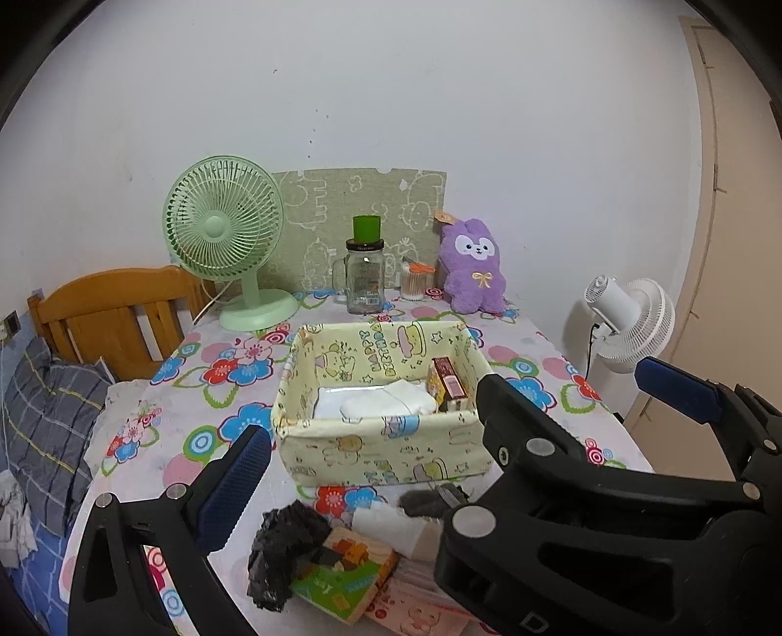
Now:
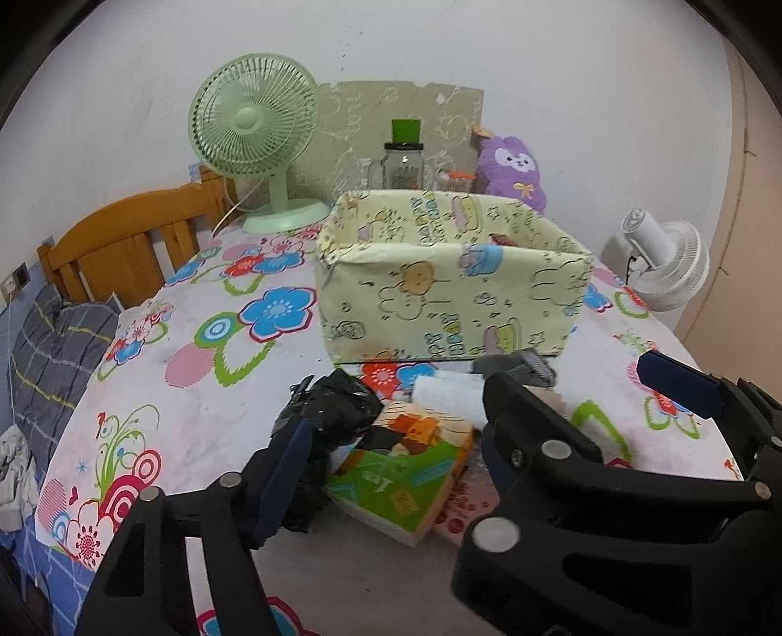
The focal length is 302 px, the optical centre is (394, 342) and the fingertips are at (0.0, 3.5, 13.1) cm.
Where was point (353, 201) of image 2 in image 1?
[308, 336]
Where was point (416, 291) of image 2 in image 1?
[351, 449]
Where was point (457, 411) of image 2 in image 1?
[382, 538]
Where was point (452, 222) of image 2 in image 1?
[398, 349]
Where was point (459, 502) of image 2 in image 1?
[384, 598]
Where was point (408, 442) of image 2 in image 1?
[345, 562]
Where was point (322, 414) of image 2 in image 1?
[284, 541]
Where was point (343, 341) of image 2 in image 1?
[300, 476]
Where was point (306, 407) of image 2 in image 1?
[274, 536]
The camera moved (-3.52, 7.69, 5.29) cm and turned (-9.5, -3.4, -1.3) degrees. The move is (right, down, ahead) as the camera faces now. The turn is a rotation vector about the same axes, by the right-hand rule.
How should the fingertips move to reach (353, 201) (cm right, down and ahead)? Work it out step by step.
Same point in image 1: (308, 336)
Lens distortion: too large to triangulate
Depth by eye ≈ 27.3 cm
Right of the camera ≈ -4.0 cm
Down from the camera ≈ -13.9 cm
From the fingertips = (right, down, depth) − fingertips = (-4.0, -13.9, 27.3) − (0.0, 3.5, 13.1) = (-4.0, -17.4, 14.2) cm
Between the fingers? no
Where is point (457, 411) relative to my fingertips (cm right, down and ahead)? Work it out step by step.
Same point in image 1: (382, 538)
Lens distortion: too large to triangulate
Depth by eye ≈ 16.3 cm
Right of the camera ≈ 3.5 cm
Down from the camera ≈ 3.9 cm
From the fingertips = (right, down, depth) − fingertips = (3.5, 3.9, 16.3) − (0.0, 3.5, 13.1) = (3.5, 0.4, 3.2) cm
Between the fingers? no
